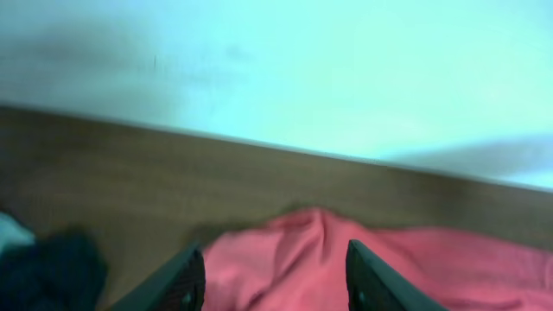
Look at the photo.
Q: From the fingertips, how far forward (along the gripper axis) is the black garment located at (53,270)? [mm] A rough figure will do. Don't use digits.
A: One hundred fifty-six millimetres
Q: What's the left-right separation from the fingertips to the black garment located at (53,270)? [mm] A rough figure will do. Don't use digits.
A: Left by two hundred fifty-seven millimetres
Q: To center the gripper's aim on the black garment located at (53,270), which vertical direction in the camera picture?
A: Down
